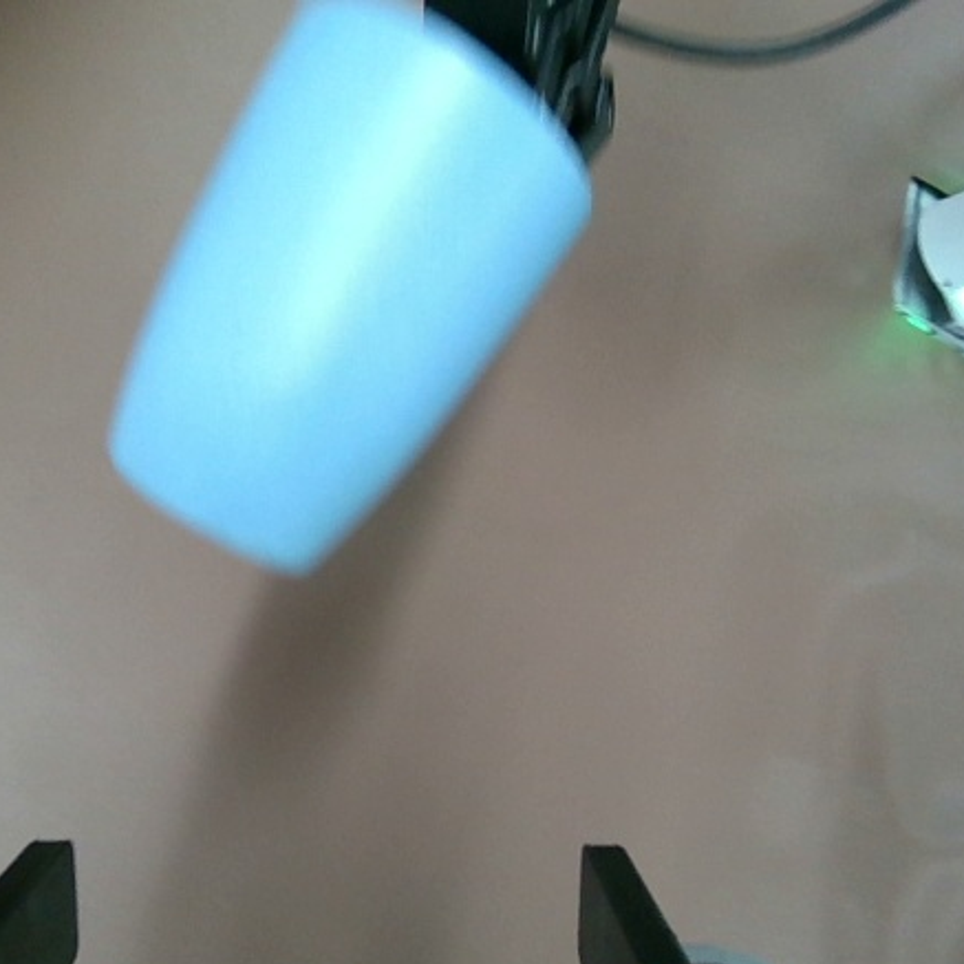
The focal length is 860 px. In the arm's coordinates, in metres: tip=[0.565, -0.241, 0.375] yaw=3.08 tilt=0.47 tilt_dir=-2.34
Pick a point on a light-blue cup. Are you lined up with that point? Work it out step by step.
Light-blue cup: at (395, 197)
Spot straight below the gripper: (173, 801)
Error right in the picture ≈ 0.012 m
Error up in the picture ≈ 0.146 m
Picture right, in the arm's axes = (cos(yaw), sin(yaw)) = (cos(3.08), sin(3.08)) = (-0.998, 0.062)
Picture up, in the arm's axes = (-sin(yaw), cos(yaw)) = (-0.062, -0.998)
Move = error right × picture right + error up × picture up = 0.012 × (-0.998, 0.062) + 0.146 × (-0.062, -0.998) = (-0.021, -0.145) m
Target = tip + move = (0.565, -0.241) + (-0.021, -0.145) = (0.544, -0.386) m
Distance to move = √((-0.021)² + (-0.145)²) = 0.147 m
Lined up (within 0.02 m)? 0.147 ≥ 0.02, so no
